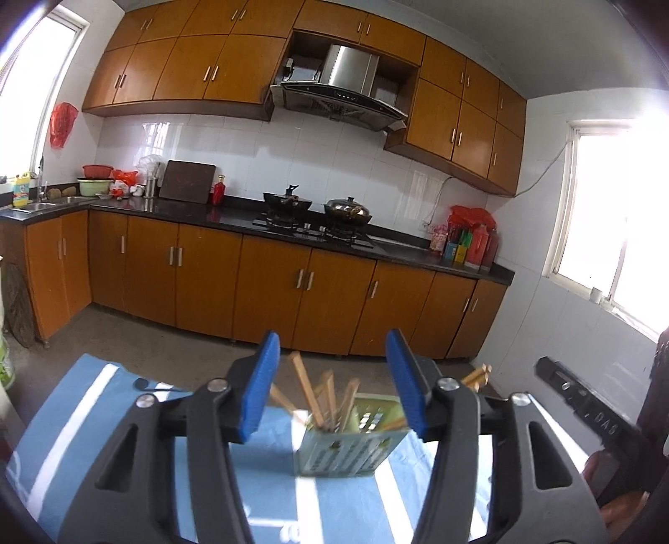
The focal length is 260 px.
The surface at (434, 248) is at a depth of 6.5 feet.
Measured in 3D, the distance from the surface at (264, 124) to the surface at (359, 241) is 3.6 feet.
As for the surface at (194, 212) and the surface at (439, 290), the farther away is the surface at (439, 290).
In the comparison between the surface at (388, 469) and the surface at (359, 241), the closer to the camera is the surface at (388, 469).
